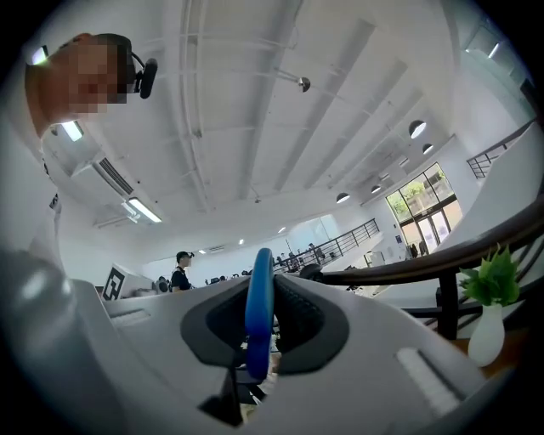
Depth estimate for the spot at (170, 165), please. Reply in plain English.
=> The distance between the lens and the spot at (170, 165) is 2280 millimeters.
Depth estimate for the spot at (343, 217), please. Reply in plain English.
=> The distance between the lens and the spot at (343, 217) is 5934 millimeters.
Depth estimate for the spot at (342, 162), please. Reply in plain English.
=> The distance between the lens and the spot at (342, 162) is 4563 millimeters.
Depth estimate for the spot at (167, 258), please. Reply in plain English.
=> The distance between the lens and the spot at (167, 258) is 3620 millimeters.
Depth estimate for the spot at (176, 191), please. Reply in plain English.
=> The distance between the lens and the spot at (176, 191) is 3009 millimeters.
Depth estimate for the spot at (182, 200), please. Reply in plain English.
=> The distance between the lens and the spot at (182, 200) is 3410 millimeters.
